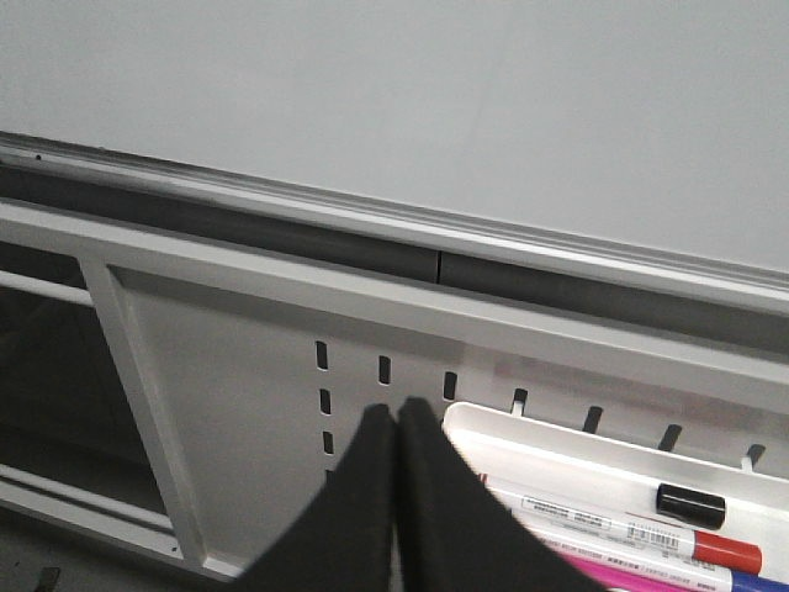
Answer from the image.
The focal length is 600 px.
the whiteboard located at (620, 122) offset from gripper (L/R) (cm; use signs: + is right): +8.6
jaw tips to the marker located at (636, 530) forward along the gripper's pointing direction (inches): 5.8
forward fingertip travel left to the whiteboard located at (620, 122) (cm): 13.9
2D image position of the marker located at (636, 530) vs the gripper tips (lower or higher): lower
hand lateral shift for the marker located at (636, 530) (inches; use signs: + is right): +4.8
